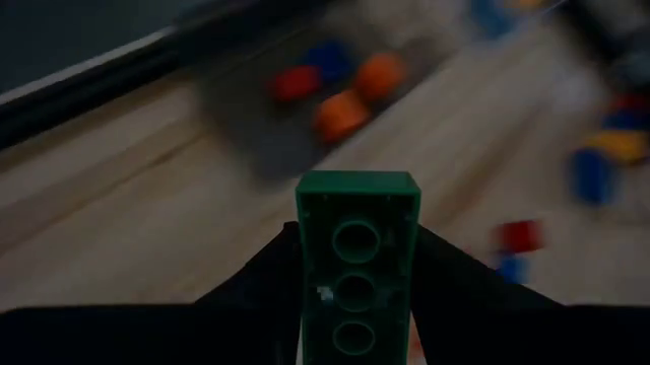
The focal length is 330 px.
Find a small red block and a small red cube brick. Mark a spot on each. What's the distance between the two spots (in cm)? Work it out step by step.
Small red block: pixel (297, 84), depth ≈ 28.6 cm
Small red cube brick: pixel (518, 232), depth ≈ 33.3 cm
Difference across the image ≈ 26.0 cm
Depth difference = 33.3 - 28.6 = 4.7 cm
Total distance = √(difference across the image² + depth difference²) = √(26.0² + 4.7²) = 26.4 cm
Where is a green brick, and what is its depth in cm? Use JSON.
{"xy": [358, 204], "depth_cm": 8.7}
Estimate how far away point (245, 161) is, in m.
0.288
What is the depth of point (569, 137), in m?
0.426
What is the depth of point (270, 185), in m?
0.291
